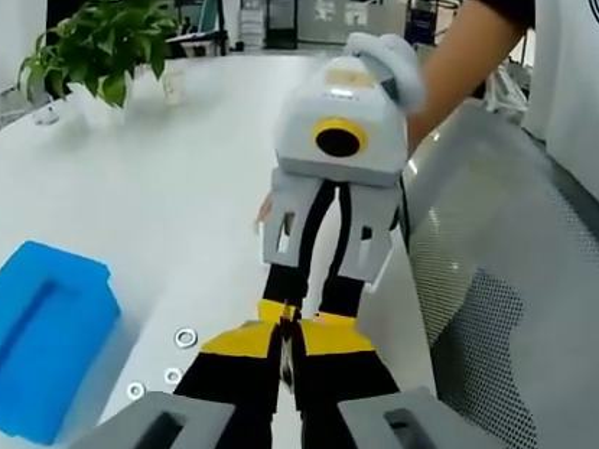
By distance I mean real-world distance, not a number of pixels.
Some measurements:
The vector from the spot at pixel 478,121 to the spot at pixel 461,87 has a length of 7.3 centimeters.
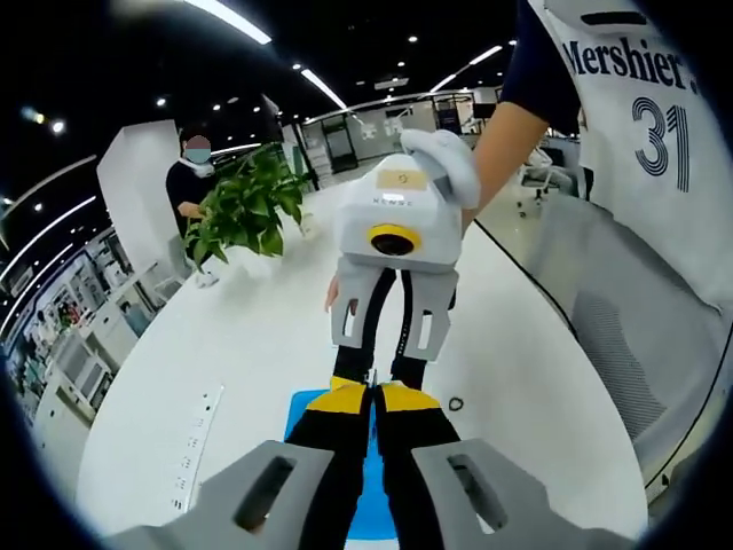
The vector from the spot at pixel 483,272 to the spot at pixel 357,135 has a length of 612.4 centimeters.
